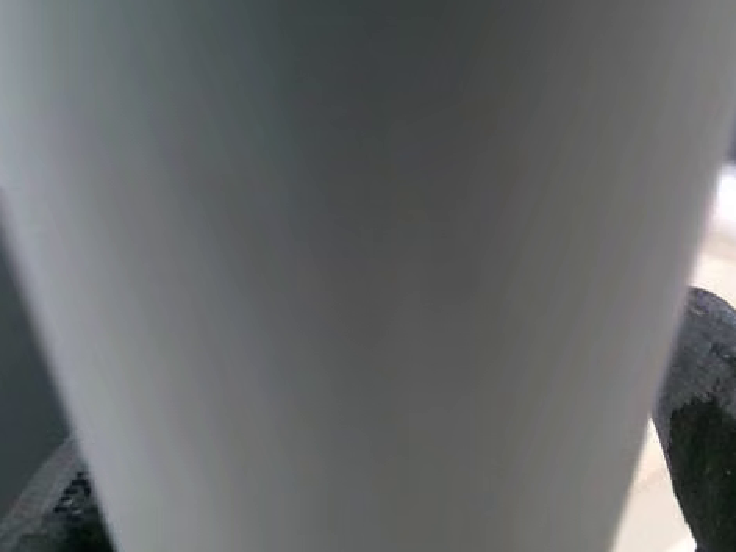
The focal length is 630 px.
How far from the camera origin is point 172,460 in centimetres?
5.8

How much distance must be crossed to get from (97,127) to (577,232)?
0.123ft

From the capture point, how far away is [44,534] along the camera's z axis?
63 millimetres

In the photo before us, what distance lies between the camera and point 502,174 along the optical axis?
4.7cm

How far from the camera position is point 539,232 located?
0.049 m

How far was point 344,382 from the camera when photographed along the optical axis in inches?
2.08

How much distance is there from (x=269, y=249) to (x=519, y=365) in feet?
0.076

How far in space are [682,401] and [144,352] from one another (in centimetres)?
6.1

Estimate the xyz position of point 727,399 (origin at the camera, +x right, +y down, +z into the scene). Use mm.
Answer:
(40, 14, 68)

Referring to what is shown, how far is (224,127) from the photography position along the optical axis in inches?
1.78

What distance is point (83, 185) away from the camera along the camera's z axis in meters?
0.050

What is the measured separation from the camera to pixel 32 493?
0.219ft

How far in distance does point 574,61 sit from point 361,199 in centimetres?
1.8

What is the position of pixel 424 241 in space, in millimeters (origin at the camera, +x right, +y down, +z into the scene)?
(4, -3, 48)

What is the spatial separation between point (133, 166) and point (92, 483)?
0.118ft

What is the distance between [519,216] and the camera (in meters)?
0.048

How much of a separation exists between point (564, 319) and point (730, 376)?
2.8 centimetres

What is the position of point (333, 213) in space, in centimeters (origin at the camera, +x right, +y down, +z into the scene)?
(-0.2, -0.5, 4.7)
